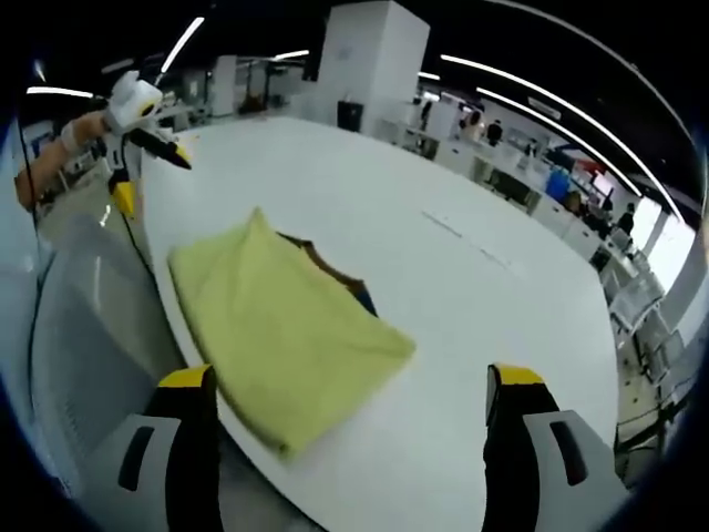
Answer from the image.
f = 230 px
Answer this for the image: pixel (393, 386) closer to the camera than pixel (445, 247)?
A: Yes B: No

A

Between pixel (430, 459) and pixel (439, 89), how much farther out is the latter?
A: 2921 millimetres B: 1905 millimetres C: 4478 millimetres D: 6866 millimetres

C

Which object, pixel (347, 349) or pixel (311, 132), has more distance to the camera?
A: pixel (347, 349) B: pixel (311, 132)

B

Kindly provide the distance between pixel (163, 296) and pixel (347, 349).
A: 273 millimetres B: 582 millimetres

A

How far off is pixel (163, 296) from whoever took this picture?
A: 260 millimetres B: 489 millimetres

A

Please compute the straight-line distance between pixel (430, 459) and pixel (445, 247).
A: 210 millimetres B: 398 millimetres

B

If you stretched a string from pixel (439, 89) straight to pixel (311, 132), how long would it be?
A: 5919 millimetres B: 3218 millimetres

A

